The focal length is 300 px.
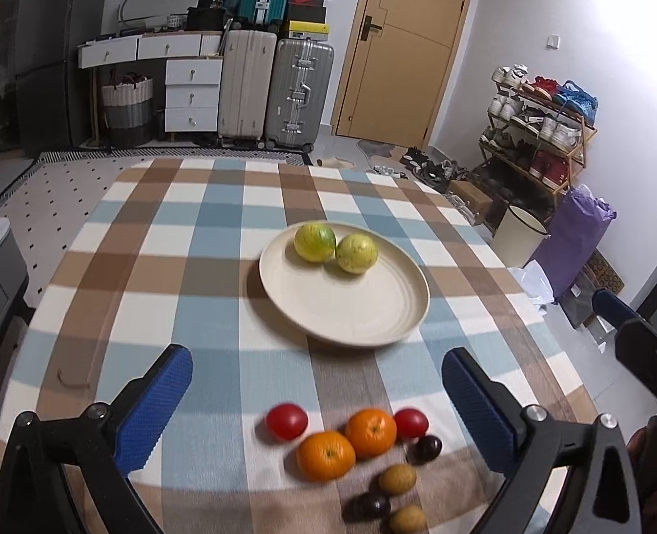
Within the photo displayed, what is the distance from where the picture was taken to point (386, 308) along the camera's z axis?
351 millimetres

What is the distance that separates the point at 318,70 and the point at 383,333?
72.31 inches

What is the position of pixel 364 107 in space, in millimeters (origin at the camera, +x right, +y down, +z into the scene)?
(330, -1413, 2396)

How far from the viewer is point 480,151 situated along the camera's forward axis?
7.003ft

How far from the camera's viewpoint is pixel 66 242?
2.970 feet

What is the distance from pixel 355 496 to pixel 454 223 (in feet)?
1.761

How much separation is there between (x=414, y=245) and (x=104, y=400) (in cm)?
46.8

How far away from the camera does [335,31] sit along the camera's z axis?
6.118 ft

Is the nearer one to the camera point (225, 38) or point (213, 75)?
point (225, 38)

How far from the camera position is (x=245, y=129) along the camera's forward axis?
1.817 metres

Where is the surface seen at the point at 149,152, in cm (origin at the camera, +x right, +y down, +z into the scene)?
(-118.3, -75.9, 162.8)

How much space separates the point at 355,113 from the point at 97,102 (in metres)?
2.170

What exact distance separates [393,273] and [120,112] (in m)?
2.074

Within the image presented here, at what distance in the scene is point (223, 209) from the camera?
1.457 feet

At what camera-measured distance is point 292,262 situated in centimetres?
37.6

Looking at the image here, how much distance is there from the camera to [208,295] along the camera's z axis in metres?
0.313

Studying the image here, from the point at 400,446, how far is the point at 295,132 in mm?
1967

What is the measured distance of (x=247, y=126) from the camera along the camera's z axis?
1.804 m

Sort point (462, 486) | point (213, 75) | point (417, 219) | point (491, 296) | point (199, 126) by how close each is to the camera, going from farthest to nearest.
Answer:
point (199, 126), point (213, 75), point (417, 219), point (491, 296), point (462, 486)

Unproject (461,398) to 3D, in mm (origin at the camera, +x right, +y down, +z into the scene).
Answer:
(48, 47, 93)

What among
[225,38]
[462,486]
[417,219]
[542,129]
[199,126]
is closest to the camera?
[462,486]

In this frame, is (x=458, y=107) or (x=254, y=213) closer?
(x=254, y=213)

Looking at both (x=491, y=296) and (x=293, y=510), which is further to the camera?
(x=491, y=296)
